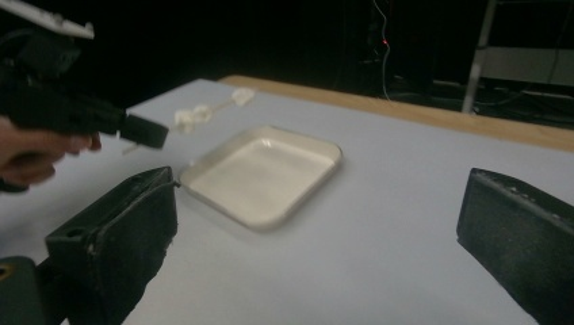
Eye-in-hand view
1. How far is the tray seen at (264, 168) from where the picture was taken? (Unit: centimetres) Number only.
35.5
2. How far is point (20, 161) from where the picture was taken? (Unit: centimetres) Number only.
25.7
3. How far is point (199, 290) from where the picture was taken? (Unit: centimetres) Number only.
22.9
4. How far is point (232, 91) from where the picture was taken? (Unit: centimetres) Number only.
60.0
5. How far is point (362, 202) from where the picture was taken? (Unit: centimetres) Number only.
28.8
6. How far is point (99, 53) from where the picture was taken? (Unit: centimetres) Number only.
98.0
